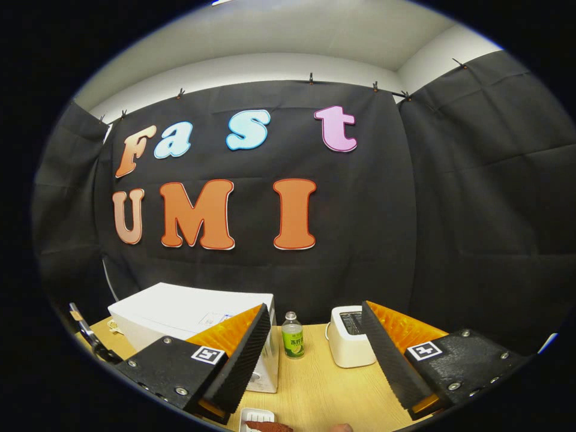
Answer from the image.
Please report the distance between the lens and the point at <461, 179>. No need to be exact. Around 22 in.
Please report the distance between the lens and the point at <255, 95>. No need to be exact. Around 32 in.
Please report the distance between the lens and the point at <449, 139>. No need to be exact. Around 23 in.
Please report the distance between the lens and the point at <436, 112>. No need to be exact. Around 25 in.
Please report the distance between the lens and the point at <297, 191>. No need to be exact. Around 31 in.
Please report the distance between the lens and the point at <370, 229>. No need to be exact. Around 31 in.
